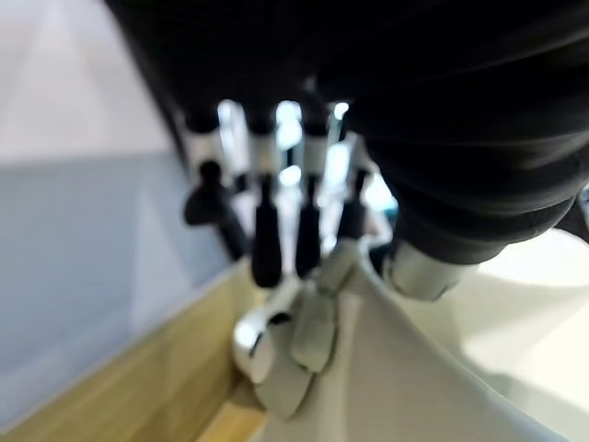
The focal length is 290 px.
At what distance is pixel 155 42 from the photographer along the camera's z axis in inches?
2.95

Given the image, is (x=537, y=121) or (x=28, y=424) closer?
(x=537, y=121)

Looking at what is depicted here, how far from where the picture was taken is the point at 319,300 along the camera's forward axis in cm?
17.2

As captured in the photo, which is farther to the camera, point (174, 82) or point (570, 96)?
point (174, 82)

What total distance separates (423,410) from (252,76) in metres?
0.14

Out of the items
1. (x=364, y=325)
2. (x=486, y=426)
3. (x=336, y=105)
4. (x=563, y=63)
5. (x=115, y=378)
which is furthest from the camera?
(x=115, y=378)

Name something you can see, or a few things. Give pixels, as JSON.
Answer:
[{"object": "wooden shelf", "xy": [109, 386]}]

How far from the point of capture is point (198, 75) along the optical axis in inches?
3.29

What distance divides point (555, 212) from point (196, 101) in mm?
111

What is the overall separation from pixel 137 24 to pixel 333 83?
0.05 meters

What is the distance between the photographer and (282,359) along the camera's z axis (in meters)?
0.17

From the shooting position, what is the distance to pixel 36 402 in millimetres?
199

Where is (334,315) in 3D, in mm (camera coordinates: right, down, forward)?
(19, 45, 166)

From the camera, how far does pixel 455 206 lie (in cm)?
8.0

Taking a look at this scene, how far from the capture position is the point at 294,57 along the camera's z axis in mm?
72

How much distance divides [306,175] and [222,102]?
0.269 feet

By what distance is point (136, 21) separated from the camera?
0.230 ft

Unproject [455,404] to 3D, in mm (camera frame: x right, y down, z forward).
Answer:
(60, 65, 113)
